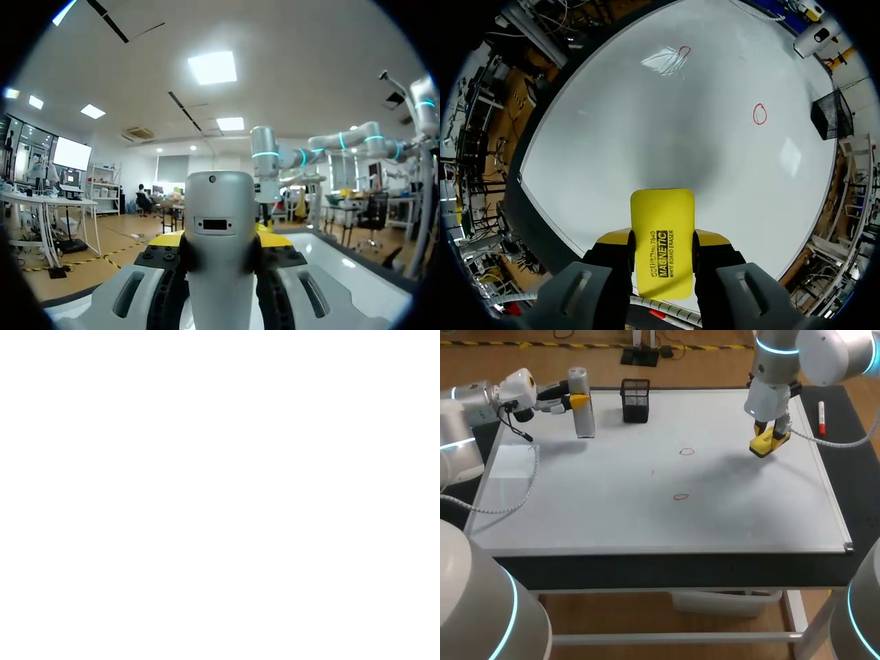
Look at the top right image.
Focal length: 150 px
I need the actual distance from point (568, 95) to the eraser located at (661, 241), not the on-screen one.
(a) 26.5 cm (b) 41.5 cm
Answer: (a)
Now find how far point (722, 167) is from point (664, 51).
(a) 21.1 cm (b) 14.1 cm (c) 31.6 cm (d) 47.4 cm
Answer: (a)
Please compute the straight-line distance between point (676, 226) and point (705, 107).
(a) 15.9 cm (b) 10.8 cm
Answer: (a)
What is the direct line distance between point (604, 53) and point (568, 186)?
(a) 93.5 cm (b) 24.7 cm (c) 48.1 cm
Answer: (b)
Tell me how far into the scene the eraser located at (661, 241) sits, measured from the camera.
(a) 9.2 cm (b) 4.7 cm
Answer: (a)
